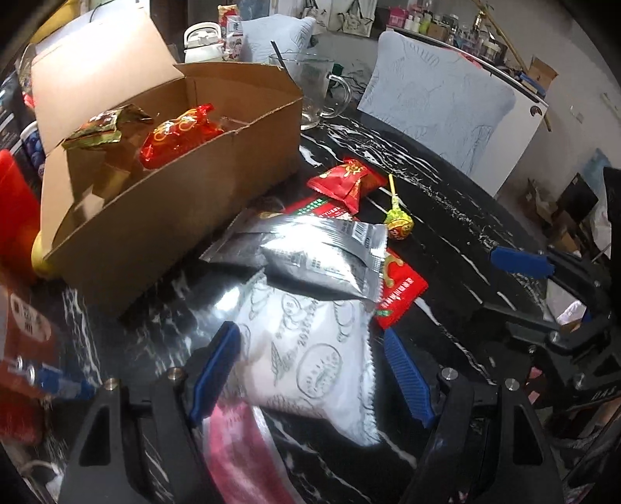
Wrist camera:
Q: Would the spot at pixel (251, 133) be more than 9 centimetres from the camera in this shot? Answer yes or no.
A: Yes.
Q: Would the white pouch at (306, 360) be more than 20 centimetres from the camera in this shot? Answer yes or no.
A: No.
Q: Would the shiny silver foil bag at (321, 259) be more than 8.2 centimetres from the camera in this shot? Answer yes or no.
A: Yes.
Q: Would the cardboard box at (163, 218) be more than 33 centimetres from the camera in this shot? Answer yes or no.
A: No.
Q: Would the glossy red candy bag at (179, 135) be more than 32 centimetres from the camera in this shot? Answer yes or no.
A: No.
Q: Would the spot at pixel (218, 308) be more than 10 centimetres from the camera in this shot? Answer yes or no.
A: Yes.
